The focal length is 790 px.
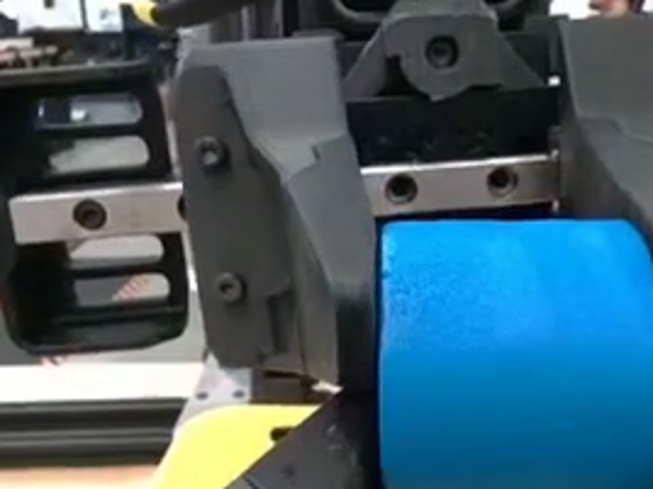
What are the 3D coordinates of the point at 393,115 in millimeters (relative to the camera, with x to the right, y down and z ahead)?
(14, -25, 157)

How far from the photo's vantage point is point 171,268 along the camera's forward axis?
7.02 inches

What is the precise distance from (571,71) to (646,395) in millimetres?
66

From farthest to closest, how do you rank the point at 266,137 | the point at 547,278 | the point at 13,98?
the point at 13,98
the point at 266,137
the point at 547,278

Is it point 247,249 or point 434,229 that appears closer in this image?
point 434,229

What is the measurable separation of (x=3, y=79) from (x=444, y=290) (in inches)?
4.74

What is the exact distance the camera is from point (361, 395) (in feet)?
0.323

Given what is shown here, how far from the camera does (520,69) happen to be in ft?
0.504

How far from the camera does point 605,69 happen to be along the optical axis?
0.414ft

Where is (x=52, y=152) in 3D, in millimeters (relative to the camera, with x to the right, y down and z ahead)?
(-56, -19, 173)

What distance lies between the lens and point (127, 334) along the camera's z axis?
167mm

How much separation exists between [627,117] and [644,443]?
0.193 feet

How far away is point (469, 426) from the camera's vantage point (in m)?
0.079

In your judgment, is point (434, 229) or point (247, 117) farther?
point (247, 117)

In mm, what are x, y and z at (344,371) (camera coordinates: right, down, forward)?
(2, 15, 91)

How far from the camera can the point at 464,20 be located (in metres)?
0.152

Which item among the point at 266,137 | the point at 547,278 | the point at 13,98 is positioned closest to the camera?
the point at 547,278

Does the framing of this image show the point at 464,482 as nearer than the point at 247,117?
Yes

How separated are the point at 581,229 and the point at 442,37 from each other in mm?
77

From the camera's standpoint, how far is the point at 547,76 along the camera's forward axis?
0.510 ft

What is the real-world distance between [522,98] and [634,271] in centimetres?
8.0

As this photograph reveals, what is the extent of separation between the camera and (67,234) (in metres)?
0.166

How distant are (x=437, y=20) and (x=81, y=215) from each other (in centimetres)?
8.1
